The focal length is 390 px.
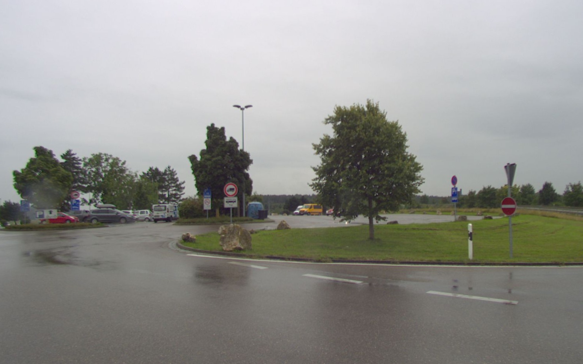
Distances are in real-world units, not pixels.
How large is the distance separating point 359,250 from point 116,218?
123ft

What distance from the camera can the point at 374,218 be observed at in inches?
571

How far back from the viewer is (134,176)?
79802 mm

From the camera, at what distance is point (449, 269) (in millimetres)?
9664

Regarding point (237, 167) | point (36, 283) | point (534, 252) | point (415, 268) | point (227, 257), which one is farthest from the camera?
point (237, 167)

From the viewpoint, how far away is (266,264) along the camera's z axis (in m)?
10.9

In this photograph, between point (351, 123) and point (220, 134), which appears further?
point (220, 134)

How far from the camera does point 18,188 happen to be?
1261 inches

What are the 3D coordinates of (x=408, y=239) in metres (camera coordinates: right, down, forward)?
(5.22, 2.47, 17.09)

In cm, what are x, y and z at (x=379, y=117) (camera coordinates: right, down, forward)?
(335, -237, 1482)

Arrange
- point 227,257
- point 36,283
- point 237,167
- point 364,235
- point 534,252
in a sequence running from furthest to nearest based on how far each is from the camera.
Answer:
point 237,167 → point 364,235 → point 534,252 → point 227,257 → point 36,283

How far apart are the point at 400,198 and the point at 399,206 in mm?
1888

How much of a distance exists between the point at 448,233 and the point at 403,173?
22.2ft

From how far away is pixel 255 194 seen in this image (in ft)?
140

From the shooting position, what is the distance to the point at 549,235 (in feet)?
63.4

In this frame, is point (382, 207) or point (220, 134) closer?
point (382, 207)

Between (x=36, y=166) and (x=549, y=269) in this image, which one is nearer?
(x=549, y=269)

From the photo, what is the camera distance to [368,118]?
1538cm

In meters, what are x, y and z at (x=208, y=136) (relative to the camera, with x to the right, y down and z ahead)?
(-6.75, -3.60, 32.54)

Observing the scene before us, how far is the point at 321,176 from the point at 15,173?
1122 inches

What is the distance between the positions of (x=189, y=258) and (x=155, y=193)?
2818 inches

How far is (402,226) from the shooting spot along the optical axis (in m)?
20.1

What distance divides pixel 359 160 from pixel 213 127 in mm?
20187
